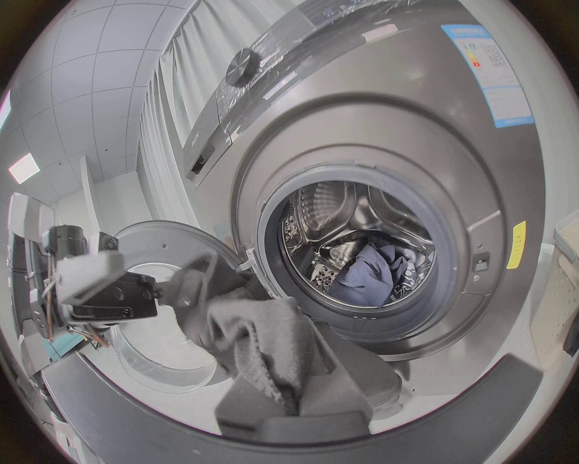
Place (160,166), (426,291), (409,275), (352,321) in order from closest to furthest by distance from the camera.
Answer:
(426,291), (352,321), (409,275), (160,166)

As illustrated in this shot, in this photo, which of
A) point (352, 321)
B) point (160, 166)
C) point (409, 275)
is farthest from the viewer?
point (160, 166)

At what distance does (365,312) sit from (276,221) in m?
0.279

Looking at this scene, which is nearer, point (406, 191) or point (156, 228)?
point (406, 191)

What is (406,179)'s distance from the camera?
0.429 ft

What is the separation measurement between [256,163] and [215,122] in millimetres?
108

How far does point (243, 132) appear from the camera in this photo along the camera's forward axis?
20.4cm

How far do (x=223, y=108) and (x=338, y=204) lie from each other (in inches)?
15.74

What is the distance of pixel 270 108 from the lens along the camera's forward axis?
0.166m

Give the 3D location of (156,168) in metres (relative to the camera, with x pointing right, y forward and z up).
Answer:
(-1.677, 1.504, 0.787)

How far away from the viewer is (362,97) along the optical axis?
0.115 m

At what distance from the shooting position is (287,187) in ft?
0.691

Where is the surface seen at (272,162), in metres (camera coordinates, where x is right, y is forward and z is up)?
(-0.027, 0.216, 0.101)

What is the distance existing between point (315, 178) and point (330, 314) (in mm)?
301

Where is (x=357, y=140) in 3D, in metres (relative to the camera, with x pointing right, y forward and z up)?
(0.071, 0.144, 0.097)

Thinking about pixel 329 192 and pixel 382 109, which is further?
pixel 329 192

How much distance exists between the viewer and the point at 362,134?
0.139 meters

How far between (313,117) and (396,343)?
1.237 feet

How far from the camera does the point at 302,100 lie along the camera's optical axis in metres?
0.144

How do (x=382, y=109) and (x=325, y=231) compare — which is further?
(x=325, y=231)

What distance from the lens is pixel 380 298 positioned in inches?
11.62

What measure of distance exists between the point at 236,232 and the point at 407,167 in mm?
323

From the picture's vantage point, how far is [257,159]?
22.6cm
